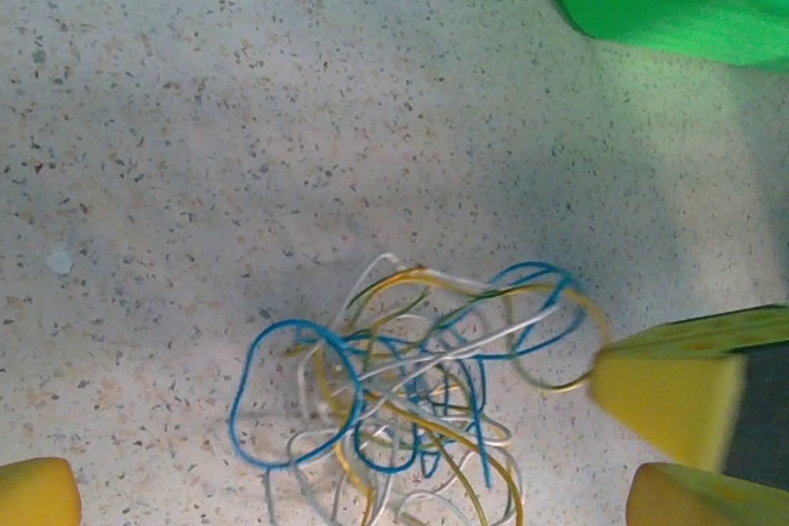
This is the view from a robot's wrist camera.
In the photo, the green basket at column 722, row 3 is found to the right of the gripper.
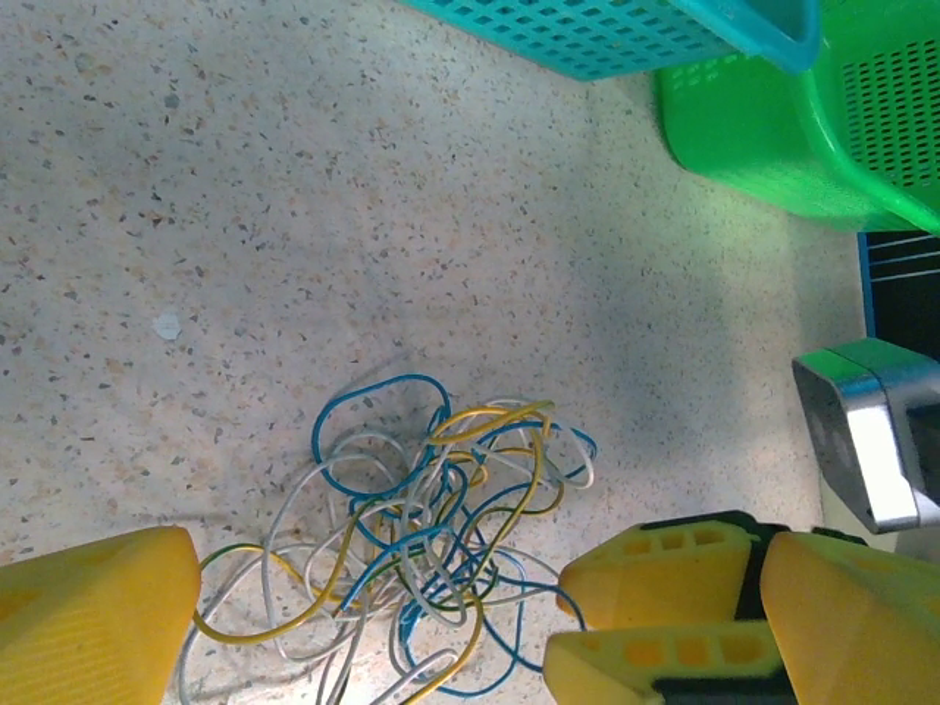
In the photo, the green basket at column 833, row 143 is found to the right of the gripper.
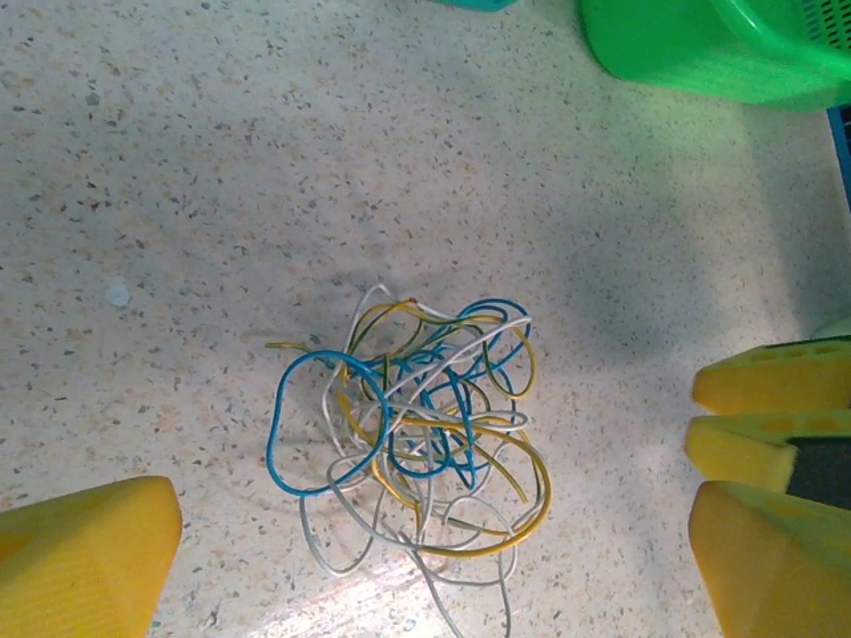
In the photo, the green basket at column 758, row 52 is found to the right of the gripper.
